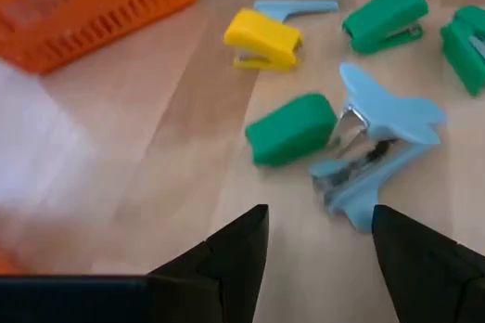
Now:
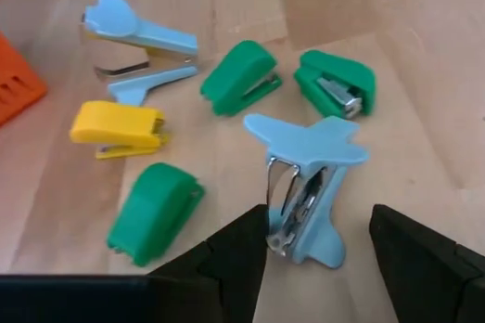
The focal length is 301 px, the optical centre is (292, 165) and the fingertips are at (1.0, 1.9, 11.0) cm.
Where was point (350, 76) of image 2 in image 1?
out of view
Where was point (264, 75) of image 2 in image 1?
[409, 23]
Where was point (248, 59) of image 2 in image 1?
[397, 5]
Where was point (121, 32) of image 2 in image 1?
out of view
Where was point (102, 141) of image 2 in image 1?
[248, 48]
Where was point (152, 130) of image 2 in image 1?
[293, 49]
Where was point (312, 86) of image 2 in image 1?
[461, 42]
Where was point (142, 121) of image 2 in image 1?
[287, 37]
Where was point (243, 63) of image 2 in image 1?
[390, 8]
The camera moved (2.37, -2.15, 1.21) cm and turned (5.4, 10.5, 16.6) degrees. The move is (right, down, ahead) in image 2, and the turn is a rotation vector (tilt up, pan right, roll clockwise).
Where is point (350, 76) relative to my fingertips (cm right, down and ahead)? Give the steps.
Match in image 1: out of view, so can't triangulate
Depth ≈ 12.7 cm
Right of the camera = (x − centre x) × depth ÷ focal length = (350 − 292) × 12.7 ÷ 301 = 2.4 cm
Down from the camera = (y − centre y) × depth ÷ focal length = (76 − 165) × 12.7 ÷ 301 = -3.8 cm
Offset = (right, down, depth) − fingertips = (2.4, -3.8, 12.7) − (1.0, 1.9, 11.0) = (1.4, -5.7, 1.7) cm
Between the fingers? no
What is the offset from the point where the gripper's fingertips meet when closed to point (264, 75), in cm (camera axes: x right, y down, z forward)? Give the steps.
Match in image 1: (409, 23)
Lens distortion: small
Corrected for the turn = (409, 23) rotated by (-5.4, -10.5, -16.6) degrees = (309, 43)
Parallax in x = 309 − 264 = 45 px
Pixels from centre = 309 − 292 = 17 px
Depth = (focal length × move right − pixels from centre × move ahead) ÷ parallax = (301 × 2.37 − 17 × 1.21) ÷ 45 = (713.37 − 20.57) ÷ 45 = 692.8 ÷ 45 = 15.4 cm
Right of the camera = (x − centre x) × depth ÷ focal length = (264 − 292) × 15.4 ÷ 301 = -1.4 cm
Down from the camera = (y − centre y) × depth ÷ focal length = (75 − 165) × 15.4 ÷ 301 = -4.6 cm
Offset = (right, down, depth) − fingertips = (-1.4, -4.6, 15.4) − (1.0, 1.9, 11.0) = (-2.4, -6.5, 4.4) cm
Between the fingers? no
